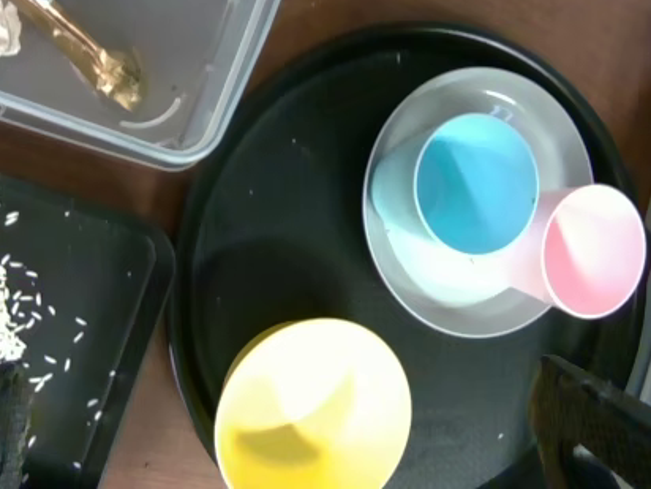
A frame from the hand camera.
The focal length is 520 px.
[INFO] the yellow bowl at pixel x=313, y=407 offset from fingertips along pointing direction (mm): 178
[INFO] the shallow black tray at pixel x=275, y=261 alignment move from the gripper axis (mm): left by 7, then down by 111
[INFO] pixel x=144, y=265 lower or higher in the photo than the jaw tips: higher
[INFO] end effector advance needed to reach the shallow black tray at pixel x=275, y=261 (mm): 218
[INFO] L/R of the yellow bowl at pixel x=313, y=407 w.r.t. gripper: right
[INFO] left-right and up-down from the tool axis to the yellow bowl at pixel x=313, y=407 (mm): right by 19, then down by 200
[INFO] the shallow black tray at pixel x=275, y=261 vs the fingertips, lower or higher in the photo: higher
